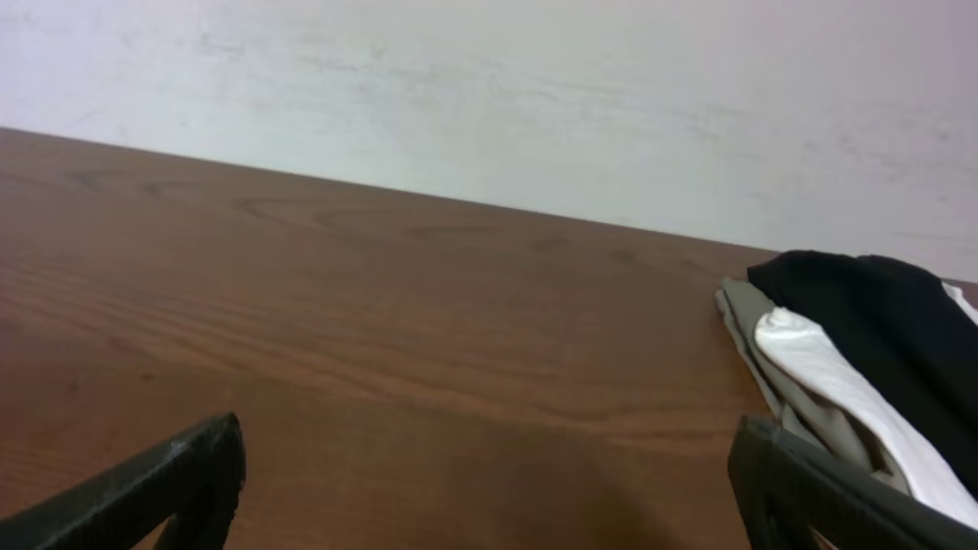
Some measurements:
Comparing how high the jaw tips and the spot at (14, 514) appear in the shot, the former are higher.
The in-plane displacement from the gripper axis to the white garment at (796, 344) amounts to 9.3 inches to the right and 5.3 inches down.
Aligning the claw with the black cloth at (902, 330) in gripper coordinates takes 12.4 inches to the right and 4.8 inches down.
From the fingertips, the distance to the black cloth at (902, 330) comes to 16.6 inches.
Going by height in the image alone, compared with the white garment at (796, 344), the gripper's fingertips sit lower.
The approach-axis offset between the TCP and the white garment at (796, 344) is 9.7 inches.
